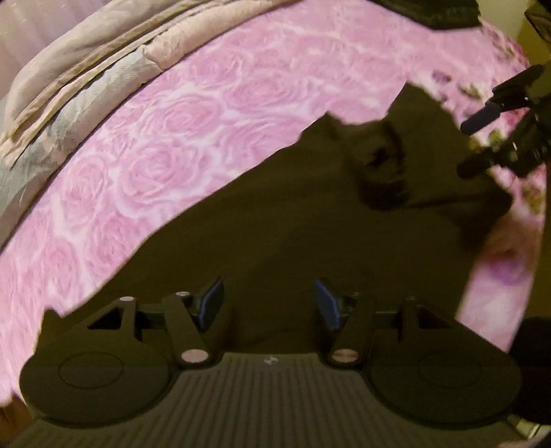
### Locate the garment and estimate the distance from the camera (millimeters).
x=310, y=224, 249 millimetres

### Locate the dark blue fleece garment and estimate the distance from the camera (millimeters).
I don't see any dark blue fleece garment in this image.

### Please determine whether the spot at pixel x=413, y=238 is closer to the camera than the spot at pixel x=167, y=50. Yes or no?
Yes

